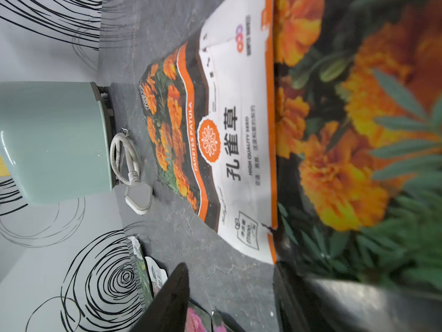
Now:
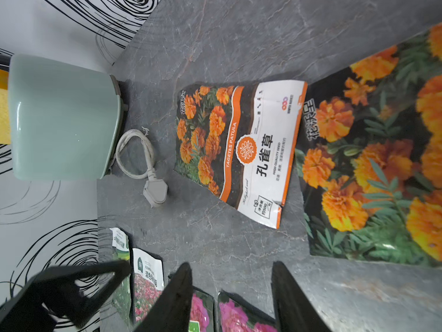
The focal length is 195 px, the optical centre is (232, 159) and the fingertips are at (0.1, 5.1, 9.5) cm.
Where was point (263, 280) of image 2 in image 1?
[252, 302]
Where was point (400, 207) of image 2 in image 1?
out of view
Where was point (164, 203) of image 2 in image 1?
[151, 208]
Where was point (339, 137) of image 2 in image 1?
[306, 50]
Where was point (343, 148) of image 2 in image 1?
[317, 70]
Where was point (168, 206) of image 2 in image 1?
[157, 209]
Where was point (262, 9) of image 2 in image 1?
out of view
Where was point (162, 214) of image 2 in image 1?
[156, 219]
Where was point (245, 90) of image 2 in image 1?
[188, 46]
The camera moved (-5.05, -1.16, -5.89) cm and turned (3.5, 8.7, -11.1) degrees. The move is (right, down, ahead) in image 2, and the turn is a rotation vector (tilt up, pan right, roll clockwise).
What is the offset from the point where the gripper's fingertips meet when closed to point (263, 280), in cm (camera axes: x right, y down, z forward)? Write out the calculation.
Match in image 1: (252, 302)
Lens distortion: small
With the camera's turn undone = (252, 302) rotated by (-3.5, -8.7, 11.1) degrees = (192, 321)
Parallax in x = 192 - 263 = -71 px
Pixels from centre = 192 - 232 = -40 px
Depth = (focal length · move right - pixels from centre · move ahead) / parallax = (195 · (-5.05) - (-40) · (-5.89)) / (-71) = (-984.75 - 235.6) / (-71) = -1220.35 / (-71) = 17.2 cm
Right of the camera ≈ 2.8 cm
Down from the camera ≈ 10.0 cm
Offset = (right, down, depth) - fingertips = (2.8, 10.0, 17.2) - (0.1, 5.1, 9.5) = (2.7, 4.9, 7.7) cm
Between the fingers? no
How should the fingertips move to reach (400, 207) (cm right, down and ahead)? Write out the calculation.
Match in image 1: out of view, so can't triangulate
Depth ≈ 10.8 cm
Right of the camera ≈ 9.4 cm
Down from the camera ≈ 2.5 cm
Offset = (right, down, depth) - fingertips = (9.4, 2.5, 10.8) - (0.1, 5.1, 9.5) = (9.3, -2.6, 1.3) cm
Between the fingers? no
